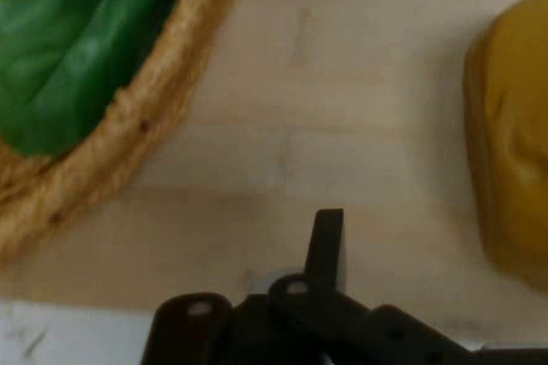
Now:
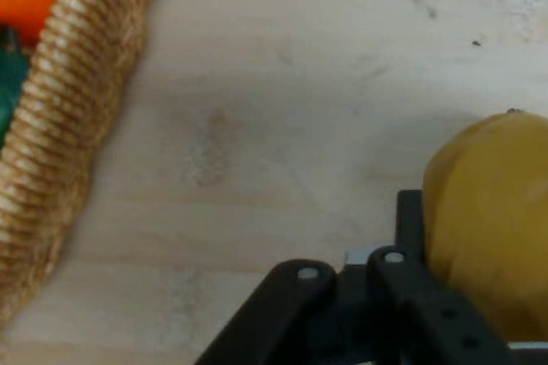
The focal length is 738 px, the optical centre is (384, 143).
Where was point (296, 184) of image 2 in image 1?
[368, 64]
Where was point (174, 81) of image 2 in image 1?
out of view
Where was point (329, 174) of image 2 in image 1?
[395, 57]
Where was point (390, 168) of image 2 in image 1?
[444, 52]
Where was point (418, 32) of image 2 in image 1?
out of view
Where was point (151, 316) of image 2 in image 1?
[252, 164]
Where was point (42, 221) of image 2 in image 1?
[183, 70]
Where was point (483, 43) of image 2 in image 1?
out of view
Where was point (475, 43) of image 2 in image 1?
out of view
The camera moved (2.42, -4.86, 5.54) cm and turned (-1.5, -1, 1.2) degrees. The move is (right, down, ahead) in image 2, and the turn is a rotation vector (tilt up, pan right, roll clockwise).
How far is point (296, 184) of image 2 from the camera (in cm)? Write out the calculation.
Match in image 1: (368, 64)
Lens distortion: small
With the camera's turn undone = (368, 64) rotated by (1.5, 1, -1.2) degrees = (379, 45)
Parallax in y = 45 − 184 = -139 px
Pixels from centre = 45 − 143 = -98 px
Depth = (focal length × move down − pixels from centre × move ahead) / parallax = (738 × (-4.86) − (-98) × 5.54) / (-139) = (-3586.68 − (-542.92)) / (-139) = -3043.76 / (-139) = 21.9 cm
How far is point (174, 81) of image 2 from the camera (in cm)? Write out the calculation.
Match in image 1: out of view, so can't triangulate
Estimated depth ≈ 22.9 cm
